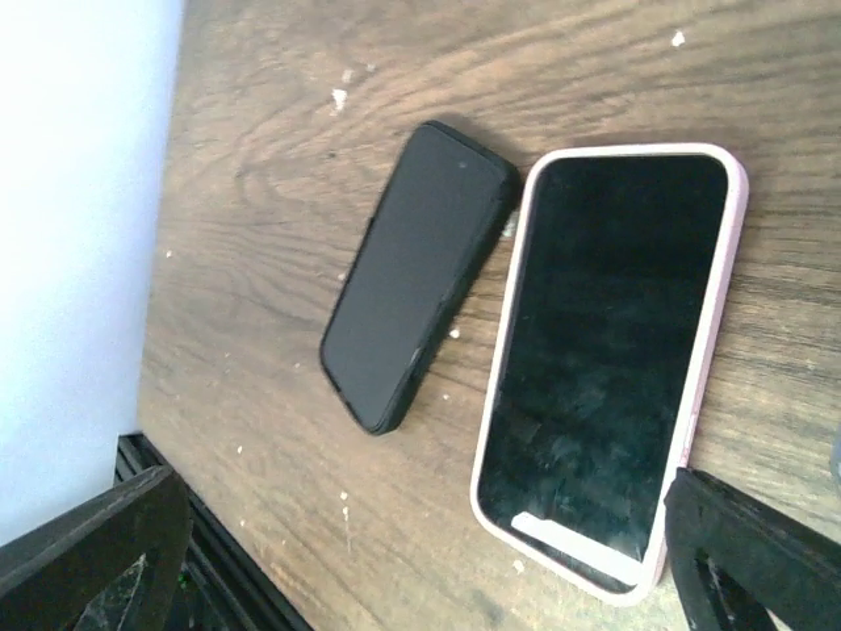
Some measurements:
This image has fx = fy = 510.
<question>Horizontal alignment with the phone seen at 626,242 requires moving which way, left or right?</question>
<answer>My answer: right.</answer>
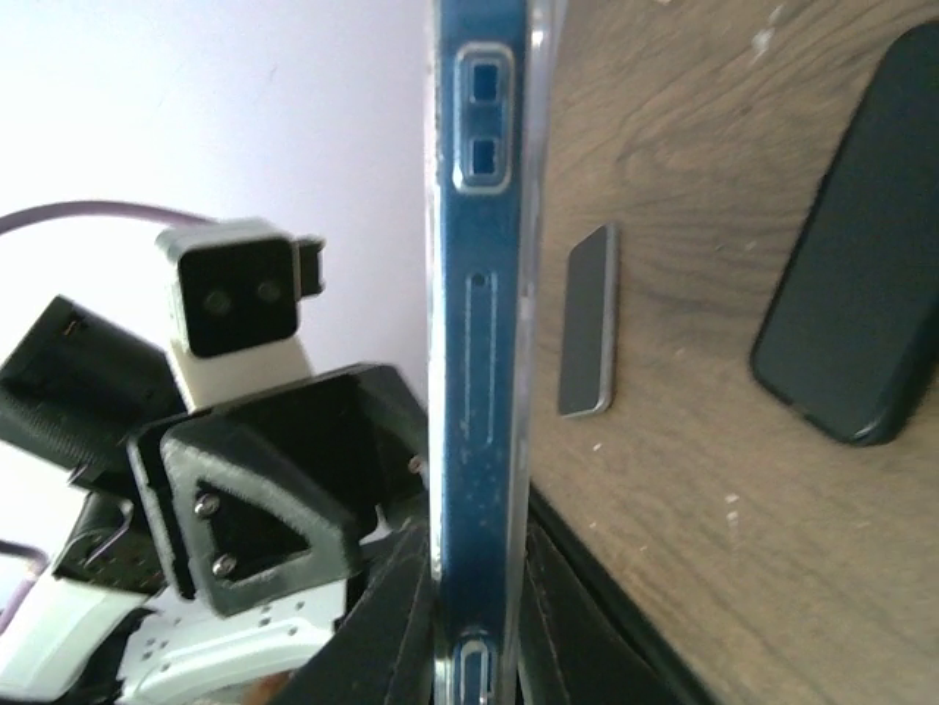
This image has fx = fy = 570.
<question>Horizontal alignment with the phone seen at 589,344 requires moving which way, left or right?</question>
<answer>My answer: right.</answer>
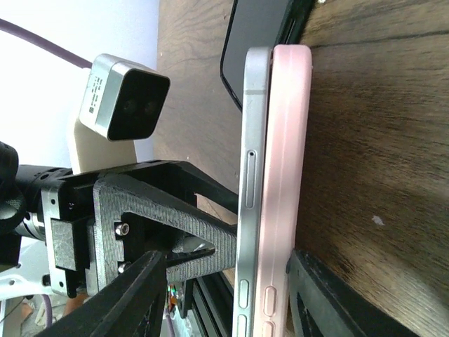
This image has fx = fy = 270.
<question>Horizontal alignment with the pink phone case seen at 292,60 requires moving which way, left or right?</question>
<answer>My answer: right.</answer>
